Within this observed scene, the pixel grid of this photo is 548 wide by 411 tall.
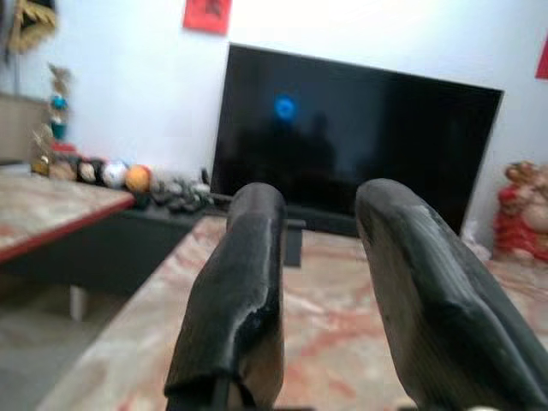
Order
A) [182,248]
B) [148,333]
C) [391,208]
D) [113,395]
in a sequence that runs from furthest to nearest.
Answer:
1. [182,248]
2. [148,333]
3. [113,395]
4. [391,208]

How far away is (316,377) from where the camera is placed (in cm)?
33.1

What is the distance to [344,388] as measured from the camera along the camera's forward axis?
31.9 centimetres

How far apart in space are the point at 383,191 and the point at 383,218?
14 mm

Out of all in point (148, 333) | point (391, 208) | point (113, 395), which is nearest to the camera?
point (391, 208)

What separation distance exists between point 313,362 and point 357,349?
6.6 cm

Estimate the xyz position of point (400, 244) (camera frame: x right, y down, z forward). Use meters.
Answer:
(0.025, 0.009, 0.069)

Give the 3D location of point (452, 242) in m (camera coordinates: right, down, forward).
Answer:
(0.037, 0.009, 0.072)

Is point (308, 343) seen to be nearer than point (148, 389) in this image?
No

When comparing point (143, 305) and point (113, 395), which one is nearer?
point (113, 395)

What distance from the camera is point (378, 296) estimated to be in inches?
3.31

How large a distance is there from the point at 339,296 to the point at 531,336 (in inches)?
19.26

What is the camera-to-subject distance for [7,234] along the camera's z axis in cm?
55.1

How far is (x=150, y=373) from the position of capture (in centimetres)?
28.9

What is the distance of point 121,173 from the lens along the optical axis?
142.4 centimetres

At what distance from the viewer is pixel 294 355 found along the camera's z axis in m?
0.360

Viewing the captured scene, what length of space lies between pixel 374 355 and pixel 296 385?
0.387 ft

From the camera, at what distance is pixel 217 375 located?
8.0 cm

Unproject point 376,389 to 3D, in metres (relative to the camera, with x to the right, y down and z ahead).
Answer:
(0.097, 0.178, 0.325)

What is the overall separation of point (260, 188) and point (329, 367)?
29.0cm

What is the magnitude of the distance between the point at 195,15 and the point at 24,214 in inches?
42.42

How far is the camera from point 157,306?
412 millimetres
